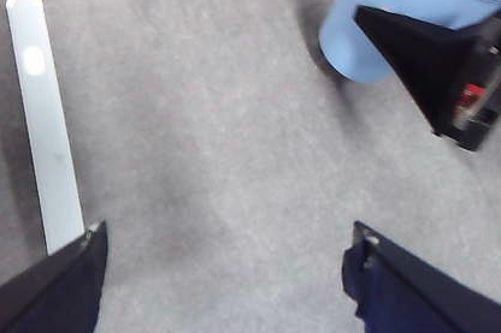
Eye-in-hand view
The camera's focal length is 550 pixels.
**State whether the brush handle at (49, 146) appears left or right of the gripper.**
left

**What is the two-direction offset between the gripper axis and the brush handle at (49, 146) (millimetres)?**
92 left; 33 down

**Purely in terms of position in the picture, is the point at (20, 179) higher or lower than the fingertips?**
higher

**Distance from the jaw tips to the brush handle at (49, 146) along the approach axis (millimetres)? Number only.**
153

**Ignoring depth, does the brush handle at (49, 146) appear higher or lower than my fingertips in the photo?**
higher

